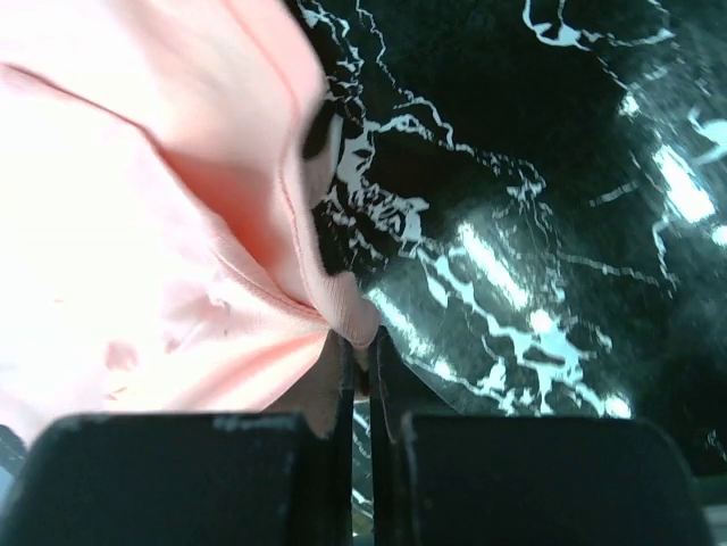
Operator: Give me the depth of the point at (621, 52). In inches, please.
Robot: roughly 5.2 inches
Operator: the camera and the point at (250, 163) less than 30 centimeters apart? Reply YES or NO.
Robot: YES
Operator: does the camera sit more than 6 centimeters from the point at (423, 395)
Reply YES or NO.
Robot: YES
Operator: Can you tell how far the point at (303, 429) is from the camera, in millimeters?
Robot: roughly 40 millimeters
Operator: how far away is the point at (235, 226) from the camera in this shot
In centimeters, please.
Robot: roughly 20.7 centimeters
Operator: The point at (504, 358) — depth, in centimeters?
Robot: roughly 20.7 centimeters
